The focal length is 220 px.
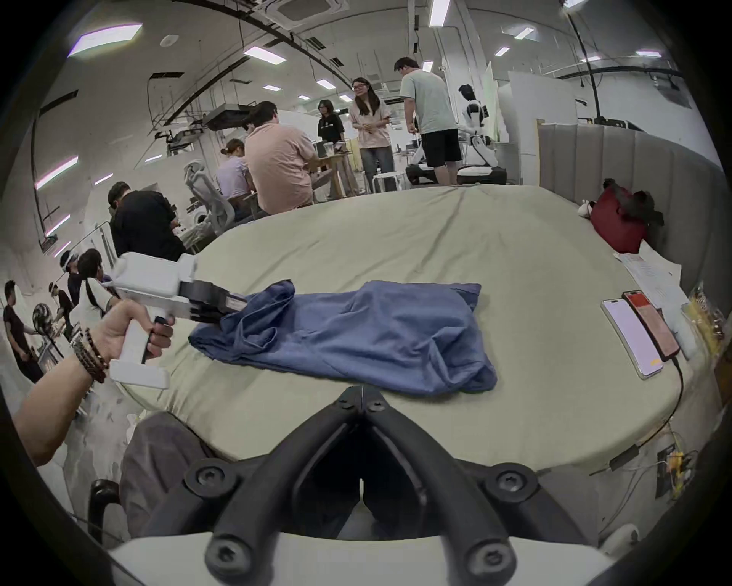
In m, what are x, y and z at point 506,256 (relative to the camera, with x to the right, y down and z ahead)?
(0.284, -0.074, 0.379)

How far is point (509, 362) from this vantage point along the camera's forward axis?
0.209 meters

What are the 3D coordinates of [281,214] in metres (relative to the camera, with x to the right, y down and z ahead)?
(-0.479, -0.443, 1.122)

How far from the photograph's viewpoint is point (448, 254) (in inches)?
16.63

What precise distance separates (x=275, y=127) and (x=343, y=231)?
123.4 cm

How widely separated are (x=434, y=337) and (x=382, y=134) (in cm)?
258.2

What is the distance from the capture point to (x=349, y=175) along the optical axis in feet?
7.664

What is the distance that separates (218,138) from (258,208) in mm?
6424

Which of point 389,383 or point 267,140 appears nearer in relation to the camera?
point 389,383

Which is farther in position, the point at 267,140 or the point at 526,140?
the point at 526,140

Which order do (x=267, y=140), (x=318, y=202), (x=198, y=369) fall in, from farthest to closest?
(x=318, y=202) > (x=267, y=140) > (x=198, y=369)

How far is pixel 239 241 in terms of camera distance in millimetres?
901

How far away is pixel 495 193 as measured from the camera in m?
0.746

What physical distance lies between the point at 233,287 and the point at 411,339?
476mm

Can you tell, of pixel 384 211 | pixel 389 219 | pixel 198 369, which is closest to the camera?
pixel 198 369

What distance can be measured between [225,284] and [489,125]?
11.206 feet

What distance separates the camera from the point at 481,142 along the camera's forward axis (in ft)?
7.050

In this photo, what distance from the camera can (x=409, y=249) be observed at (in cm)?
46.8

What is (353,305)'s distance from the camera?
29.8 cm

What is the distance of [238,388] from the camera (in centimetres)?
24.9

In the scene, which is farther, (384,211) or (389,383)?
(384,211)

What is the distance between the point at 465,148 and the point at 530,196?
10.093ft

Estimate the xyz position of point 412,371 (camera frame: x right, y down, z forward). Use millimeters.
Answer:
(49, 83, 218)
